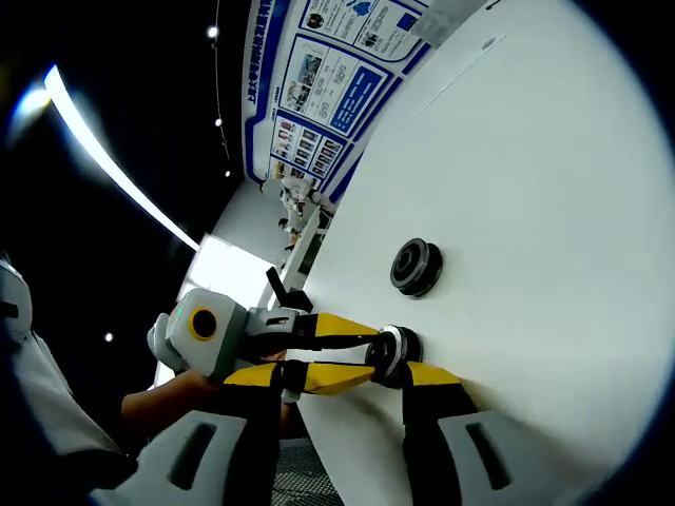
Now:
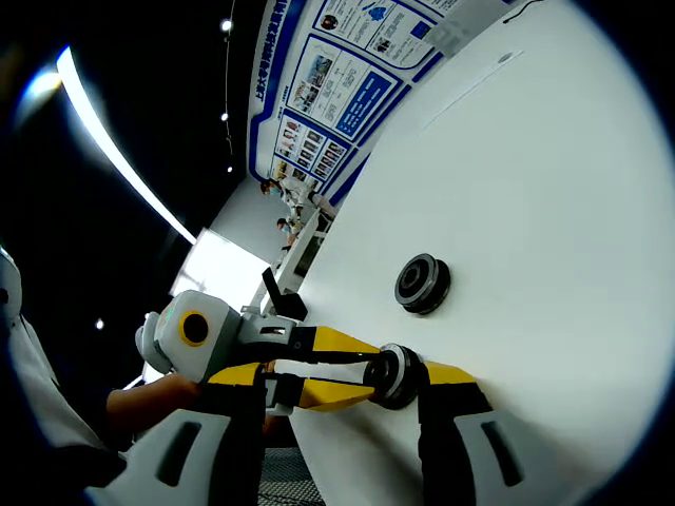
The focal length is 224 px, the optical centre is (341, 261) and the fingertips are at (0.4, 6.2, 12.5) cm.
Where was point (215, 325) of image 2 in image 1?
[223, 319]
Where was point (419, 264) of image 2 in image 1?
[411, 248]
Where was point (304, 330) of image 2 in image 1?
[306, 318]
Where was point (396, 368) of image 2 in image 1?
[394, 348]
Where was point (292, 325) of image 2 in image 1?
[295, 314]
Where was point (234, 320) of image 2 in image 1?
[241, 315]
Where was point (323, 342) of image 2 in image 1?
[324, 327]
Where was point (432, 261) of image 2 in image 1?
[423, 245]
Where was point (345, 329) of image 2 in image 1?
[345, 314]
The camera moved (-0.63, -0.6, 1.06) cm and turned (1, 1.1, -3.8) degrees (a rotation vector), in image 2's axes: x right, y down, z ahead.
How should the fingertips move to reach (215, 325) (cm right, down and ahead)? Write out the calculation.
Match in image 1: (223, 319)
Lens distortion: too large to triangulate
Depth by eye ≈ 14.4 cm
Right of the camera ≈ -9.5 cm
Down from the camera ≈ 4.8 cm
Offset = (right, down, depth) − fingertips = (-9.5, 4.8, 14.4) − (0.4, 6.2, 12.5) = (-9.9, -1.4, 1.9) cm
Between the fingers? no
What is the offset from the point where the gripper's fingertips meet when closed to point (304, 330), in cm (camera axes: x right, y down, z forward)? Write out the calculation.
Match in image 1: (306, 318)
Lens distortion: too large to triangulate
Depth by eye ≈ 16.1 cm
Right of the camera ≈ -2.8 cm
Down from the camera ≈ 5.2 cm
Offset = (right, down, depth) − fingertips = (-2.8, 5.2, 16.1) − (0.4, 6.2, 12.5) = (-3.2, -1.0, 3.6) cm
Between the fingers? no
